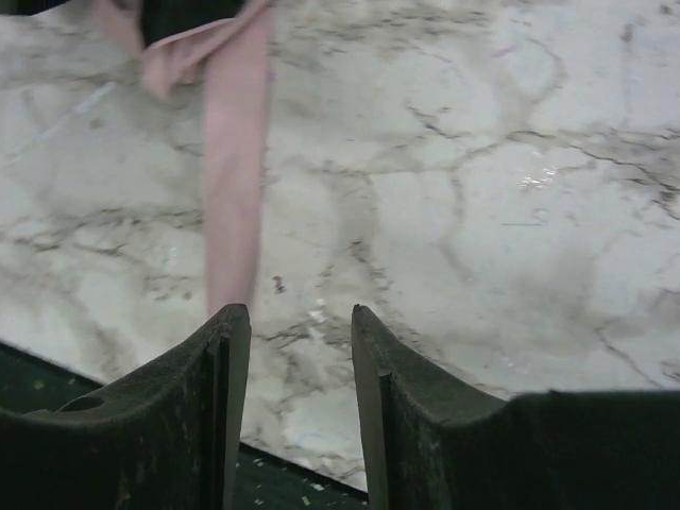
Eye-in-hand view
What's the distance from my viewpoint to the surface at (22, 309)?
0.272 meters, roughly.
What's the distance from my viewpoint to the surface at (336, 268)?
0.237 meters, roughly.
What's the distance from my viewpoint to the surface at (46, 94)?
0.255 meters, roughly.
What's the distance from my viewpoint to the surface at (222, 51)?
0.235 meters, roughly.
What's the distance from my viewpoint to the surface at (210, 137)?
0.241 meters, roughly.
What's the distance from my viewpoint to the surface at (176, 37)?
0.212 meters, roughly.
